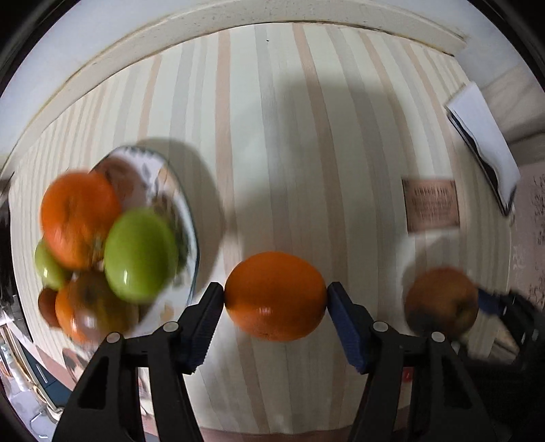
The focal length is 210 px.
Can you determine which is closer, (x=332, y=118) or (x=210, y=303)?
(x=210, y=303)

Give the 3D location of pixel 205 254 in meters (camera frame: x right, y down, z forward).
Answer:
(-0.053, 0.019, 0.156)

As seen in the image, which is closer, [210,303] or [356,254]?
[210,303]

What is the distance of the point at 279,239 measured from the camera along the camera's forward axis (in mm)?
154

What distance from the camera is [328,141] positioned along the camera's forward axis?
15.1 centimetres

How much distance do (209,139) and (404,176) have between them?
167mm

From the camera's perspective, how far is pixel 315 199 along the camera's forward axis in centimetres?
15.2

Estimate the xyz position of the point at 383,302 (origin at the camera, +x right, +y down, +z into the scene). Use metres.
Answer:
(0.092, 0.061, 0.151)

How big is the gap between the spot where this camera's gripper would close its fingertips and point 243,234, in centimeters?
4.6

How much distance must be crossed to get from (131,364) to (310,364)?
0.149m

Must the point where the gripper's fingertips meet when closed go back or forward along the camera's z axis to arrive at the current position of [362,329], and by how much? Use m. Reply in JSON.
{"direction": "back", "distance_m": 0.061}

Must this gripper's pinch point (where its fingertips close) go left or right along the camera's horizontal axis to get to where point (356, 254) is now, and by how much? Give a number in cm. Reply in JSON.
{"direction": "right", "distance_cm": 6.4}

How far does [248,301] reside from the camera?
100 millimetres

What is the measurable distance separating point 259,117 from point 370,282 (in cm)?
16.1

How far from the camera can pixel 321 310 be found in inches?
4.15

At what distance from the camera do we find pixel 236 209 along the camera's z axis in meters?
0.155

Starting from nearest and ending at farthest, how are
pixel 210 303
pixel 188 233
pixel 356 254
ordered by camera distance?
pixel 210 303
pixel 188 233
pixel 356 254

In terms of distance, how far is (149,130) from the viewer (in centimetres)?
15.6

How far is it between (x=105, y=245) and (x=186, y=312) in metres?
0.085

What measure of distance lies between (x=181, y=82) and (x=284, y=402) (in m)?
0.336

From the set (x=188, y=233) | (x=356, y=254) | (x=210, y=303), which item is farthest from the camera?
(x=356, y=254)

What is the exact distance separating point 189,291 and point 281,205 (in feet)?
0.295

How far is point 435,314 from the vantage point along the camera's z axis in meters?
0.098

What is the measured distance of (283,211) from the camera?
0.503 ft

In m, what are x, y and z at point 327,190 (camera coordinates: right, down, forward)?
(0.040, -0.030, 0.152)

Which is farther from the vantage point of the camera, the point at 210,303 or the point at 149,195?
the point at 149,195

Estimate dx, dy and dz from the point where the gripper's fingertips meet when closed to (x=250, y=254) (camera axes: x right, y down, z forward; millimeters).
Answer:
(-17, -17, 24)
